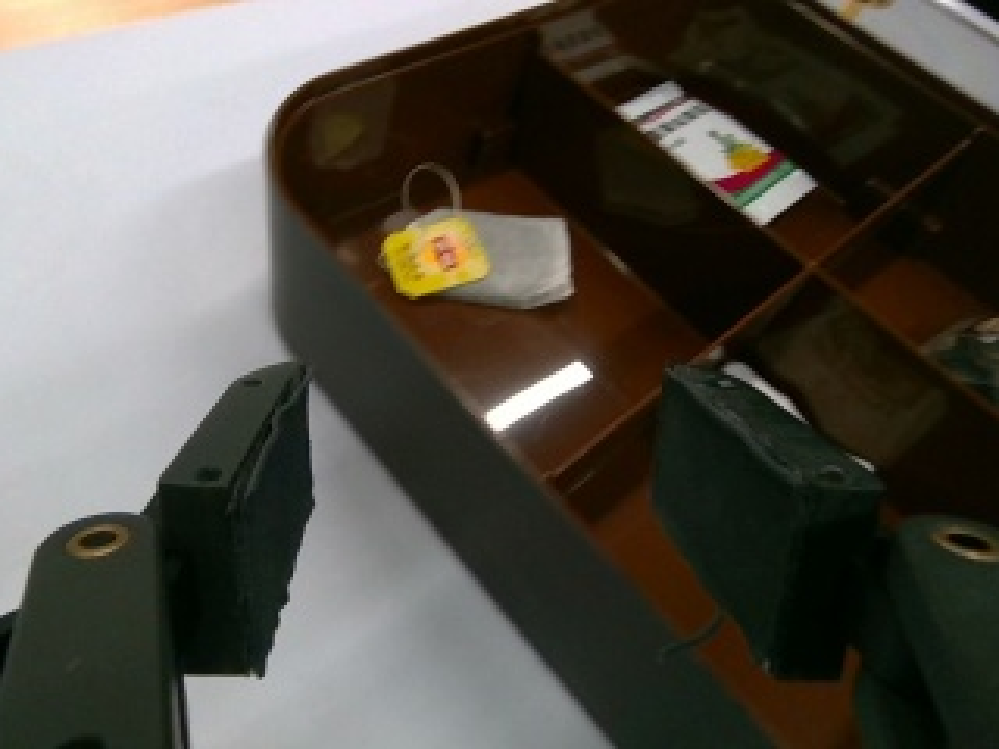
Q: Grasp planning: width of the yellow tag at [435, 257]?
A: The yellow tag at [435, 257] measures 0.034 meters across.
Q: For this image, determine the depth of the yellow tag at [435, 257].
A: The camera sees the yellow tag at [435, 257] at a depth of 0.232 meters.
